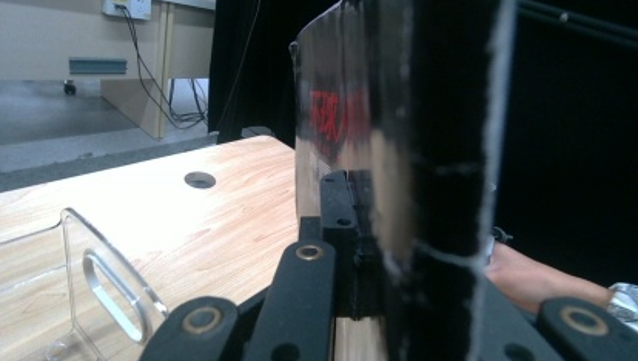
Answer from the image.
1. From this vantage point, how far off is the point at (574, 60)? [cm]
89 cm
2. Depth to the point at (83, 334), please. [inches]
11 in
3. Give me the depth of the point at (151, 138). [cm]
175 cm
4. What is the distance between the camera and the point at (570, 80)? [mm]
907 mm
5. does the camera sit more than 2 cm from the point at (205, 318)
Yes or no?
yes
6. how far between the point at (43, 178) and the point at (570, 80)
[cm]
182 cm
